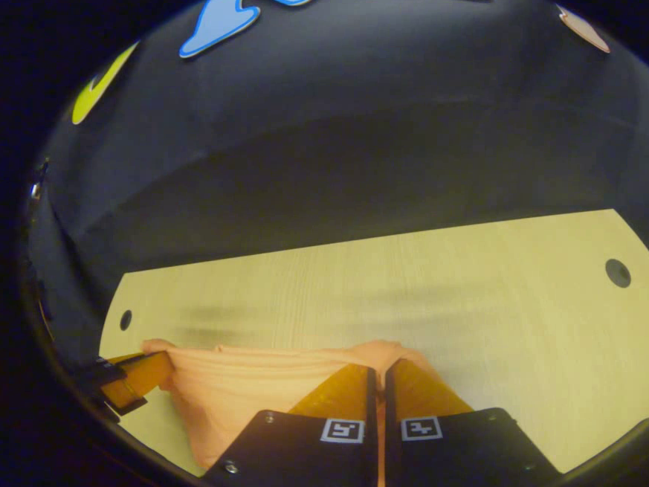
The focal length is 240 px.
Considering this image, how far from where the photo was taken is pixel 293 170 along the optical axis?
0.882ft

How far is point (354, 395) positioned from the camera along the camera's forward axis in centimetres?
9.3

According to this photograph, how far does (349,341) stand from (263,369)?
9.7cm

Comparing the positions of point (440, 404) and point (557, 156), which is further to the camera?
point (557, 156)

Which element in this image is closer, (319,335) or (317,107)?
(317,107)

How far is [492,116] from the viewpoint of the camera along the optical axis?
180 mm

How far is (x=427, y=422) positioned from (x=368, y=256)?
265mm

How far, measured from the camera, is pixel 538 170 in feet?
0.692

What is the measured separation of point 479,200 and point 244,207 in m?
0.321

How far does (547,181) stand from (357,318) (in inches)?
13.53

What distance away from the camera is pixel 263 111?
217 mm

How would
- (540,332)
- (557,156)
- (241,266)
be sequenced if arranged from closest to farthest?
(540,332)
(557,156)
(241,266)

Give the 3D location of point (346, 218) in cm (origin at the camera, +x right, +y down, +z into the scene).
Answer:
(2.8, -3.8, 31.6)

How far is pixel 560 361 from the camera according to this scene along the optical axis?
0.118 metres

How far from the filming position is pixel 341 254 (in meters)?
0.329

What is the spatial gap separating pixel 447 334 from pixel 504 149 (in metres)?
0.257

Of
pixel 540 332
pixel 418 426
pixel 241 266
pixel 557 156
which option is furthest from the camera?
pixel 241 266

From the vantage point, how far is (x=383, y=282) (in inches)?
10.77

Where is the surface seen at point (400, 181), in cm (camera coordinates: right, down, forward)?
(8.8, -8.5, 26.6)

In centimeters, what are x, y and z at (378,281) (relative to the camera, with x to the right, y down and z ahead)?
(6.4, 5.2, 27.7)

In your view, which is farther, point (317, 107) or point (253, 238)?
point (253, 238)

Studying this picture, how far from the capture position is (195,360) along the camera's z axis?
9.04 inches

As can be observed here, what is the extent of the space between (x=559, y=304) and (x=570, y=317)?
0.025 m
